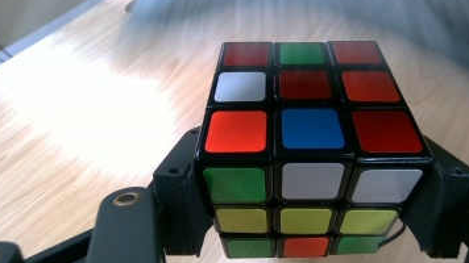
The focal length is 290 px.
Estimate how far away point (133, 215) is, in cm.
6.5
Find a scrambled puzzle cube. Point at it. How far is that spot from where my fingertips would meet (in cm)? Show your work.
Where the fingertips would meet: pixel (296, 144), depth ≈ 11.2 cm
Scrambled puzzle cube: pixel (308, 145), depth ≈ 7.8 cm
Ahead = object depth − fingertip depth = 7.8 − 11.2 = -3.4 cm
Right of the fingertips ≈ 0.0 cm
Down from the fingertips ≈ 0.0 cm
Total distance = √(ahead² + right² + down²) = √((-3.4)² + 0.0² + 0.0²) = 3.4 cm
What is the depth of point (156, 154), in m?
0.218
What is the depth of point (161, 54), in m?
0.307
